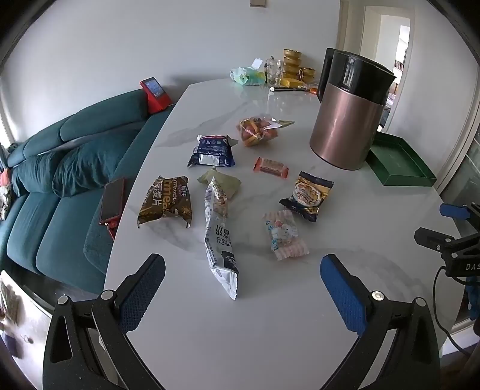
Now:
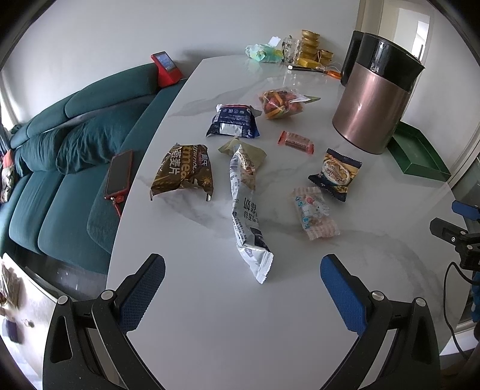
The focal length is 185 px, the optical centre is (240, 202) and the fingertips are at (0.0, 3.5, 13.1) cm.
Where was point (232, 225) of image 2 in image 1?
[205, 249]
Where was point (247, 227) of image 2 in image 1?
[218, 251]
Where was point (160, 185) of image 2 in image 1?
[145, 215]
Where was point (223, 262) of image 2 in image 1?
[201, 281]
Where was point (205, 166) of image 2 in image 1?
[184, 196]
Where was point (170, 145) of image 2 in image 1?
[154, 178]
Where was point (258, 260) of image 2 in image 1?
[227, 279]
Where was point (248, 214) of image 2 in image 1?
[220, 240]
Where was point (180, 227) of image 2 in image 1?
[164, 251]
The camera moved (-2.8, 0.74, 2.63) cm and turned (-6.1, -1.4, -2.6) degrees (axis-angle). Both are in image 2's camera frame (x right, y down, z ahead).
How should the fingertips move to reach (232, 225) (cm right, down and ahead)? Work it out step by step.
Match in image 1: (205, 249)
Lens distortion: too large to triangulate
Estimated depth ≈ 20.8 cm
Right of the camera = (x - centre x) * depth / focal length = (232 - 240) * 20.8 / 185 = -0.9 cm
Down from the camera = (y - centre y) * depth / focal length = (225 - 202) * 20.8 / 185 = 2.6 cm
Offset = (right, down, depth) - fingertips = (-0.9, 2.6, 20.8) - (0.0, 3.5, 13.1) = (-0.9, -0.9, 7.7) cm
Between the fingers? no
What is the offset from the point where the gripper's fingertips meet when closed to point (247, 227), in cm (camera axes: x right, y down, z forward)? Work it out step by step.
Match in image 1: (218, 251)
Lens distortion: small
Without the rotation = (218, 251) rotated by (6.1, 1.4, 2.6) degrees = (221, 229)
Shift in x = 221 - 247 = -26 px
Pixels from centre = 221 - 240 = -19 px
Depth = (focal length * move right - pixels from centre * move ahead) / shift = (185 * (-2.8) - (-19) * 2.63) / (-26) = (-518 - (-49.97)) / (-26) = -468.03 / (-26) = 18.0 cm
Right of the camera = (x - centre x) * depth / focal length = (247 - 240) * 18.0 / 185 = 0.7 cm
Down from the camera = (y - centre y) * depth / focal length = (227 - 202) * 18.0 / 185 = 2.4 cm
Offset = (right, down, depth) - fingertips = (0.7, 2.4, 18.0) - (0.0, 3.5, 13.1) = (0.7, -1.1, 4.9) cm
Between the fingers? no
